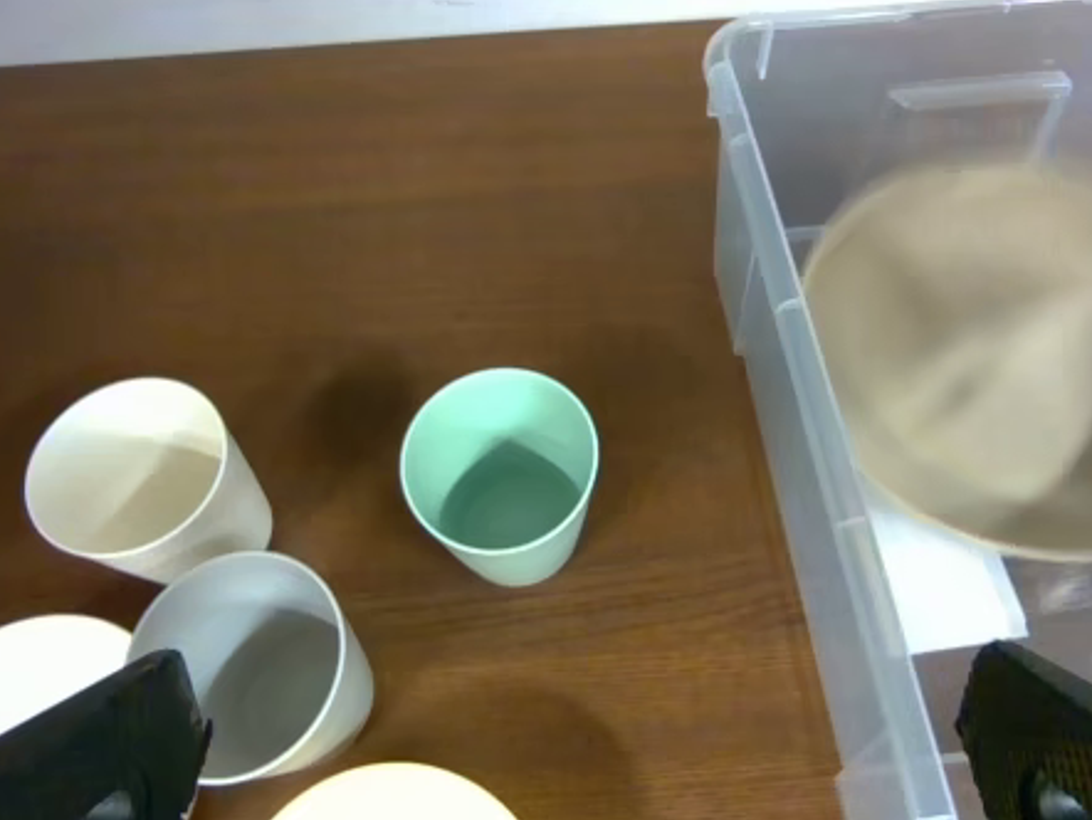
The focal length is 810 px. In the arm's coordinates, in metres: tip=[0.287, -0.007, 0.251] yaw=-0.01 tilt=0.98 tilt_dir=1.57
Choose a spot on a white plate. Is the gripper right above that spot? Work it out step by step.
White plate: at (394, 803)
Going straight down, the gripper lands at: (598, 817)
Gap right in the image ≈ -0.078 m
Gap up in the image ≈ 0.003 m
Image right, in the arm's axes = (cos(yaw), sin(yaw)) = (cos(-0.01), sin(-0.01)) = (1.000, -0.010)
Image up, in the arm's axes = (-sin(yaw), cos(yaw)) = (0.010, 1.000)
Move = gap right * image right + gap up * image up = -0.078 * (1.000, -0.010) + 0.003 * (0.010, 1.000) = (-0.078, 0.004) m
Target = tip + move = (0.287, -0.007) + (-0.078, 0.004) = (0.209, -0.003) m
Distance to move = sqrt((-0.078)^2 + 0.004^2) = 0.078 m
Lined up (within 0.02 m)? 0.078 >= 0.02, so no
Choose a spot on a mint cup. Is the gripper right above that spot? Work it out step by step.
Mint cup: at (502, 440)
Going straight down, the gripper lands at: (598, 817)
Gap right in the image ≈ -0.044 m
Gap up in the image ≈ 0.154 m
Image right, in the arm's axes = (cos(yaw), sin(yaw)) = (cos(-0.01), sin(-0.01)) = (1.000, -0.010)
Image up, in the arm's axes = (-sin(yaw), cos(yaw)) = (0.010, 1.000)
Move = gap right * image right + gap up * image up = -0.044 * (1.000, -0.010) + 0.154 * (0.010, 1.000) = (-0.042, 0.154) m
Target = tip + move = (0.287, -0.007) + (-0.042, 0.154) = (0.245, 0.147) m
Distance to move = sqrt((-0.042)^2 + 0.154^2) = 0.160 m
Lined up (within 0.02 m)? 0.160 >= 0.02, so no
